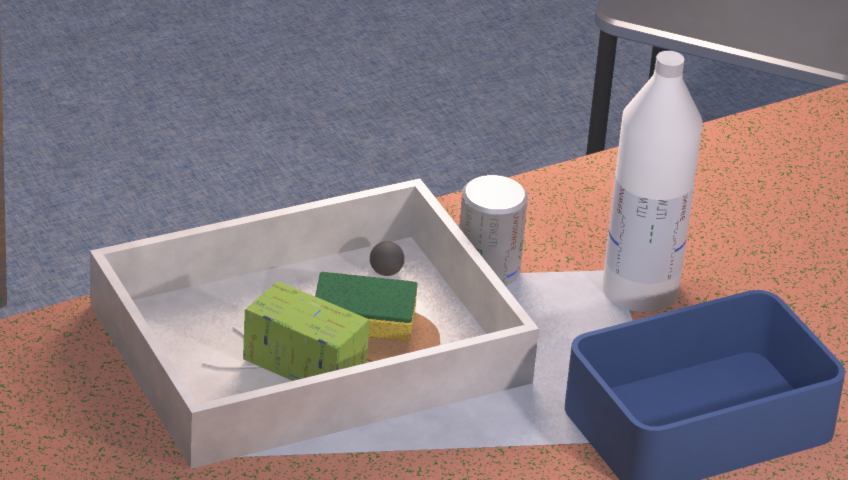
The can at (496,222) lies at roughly three hundred thirty-eight centimetres from the camera.
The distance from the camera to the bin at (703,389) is three hundred thirty-one centimetres.
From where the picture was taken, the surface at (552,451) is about three hundred twenty-one centimetres away.
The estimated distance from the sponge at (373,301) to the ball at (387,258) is nine centimetres.
